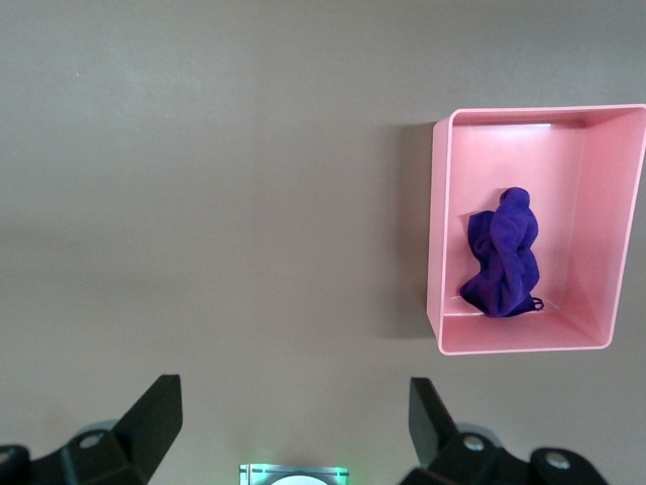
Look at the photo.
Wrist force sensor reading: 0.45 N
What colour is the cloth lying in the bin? The cloth is a deep bluish purple.
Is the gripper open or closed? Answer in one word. Open
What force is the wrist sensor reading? 0.45 N
Depth estimate for the pink bin seen at (436, 232), please. Report lengths in cm. A rough figure will do. Just the number. 54
camera to the cloth seen at (506, 257) distance pls
Report lengths in cm. A rough figure will do. Just the number. 54
What's the as-the-crow-flies distance from the cloth seen at (506, 257) to the spot at (527, 359) (cm)? A rough figure will do. Just the number. 23
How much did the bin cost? Can't tell from the photo.
